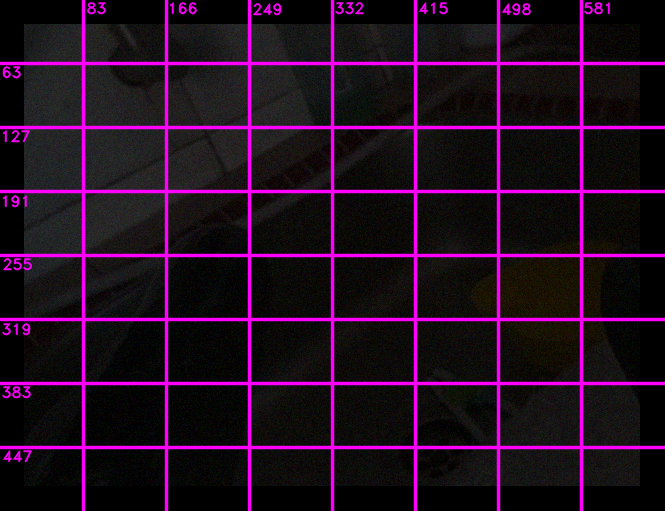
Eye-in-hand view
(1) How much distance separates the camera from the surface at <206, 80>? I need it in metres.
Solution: 0.529 m
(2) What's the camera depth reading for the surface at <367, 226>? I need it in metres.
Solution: 0.528 m
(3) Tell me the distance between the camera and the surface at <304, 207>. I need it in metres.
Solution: 0.490 m
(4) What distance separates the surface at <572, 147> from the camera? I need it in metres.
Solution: 0.445 m
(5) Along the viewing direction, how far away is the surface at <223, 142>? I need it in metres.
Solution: 0.547 m
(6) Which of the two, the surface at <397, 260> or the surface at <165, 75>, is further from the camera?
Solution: the surface at <397, 260>
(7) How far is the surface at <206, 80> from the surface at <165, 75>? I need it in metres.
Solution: 0.089 m
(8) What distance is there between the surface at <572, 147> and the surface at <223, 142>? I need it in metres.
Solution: 0.288 m
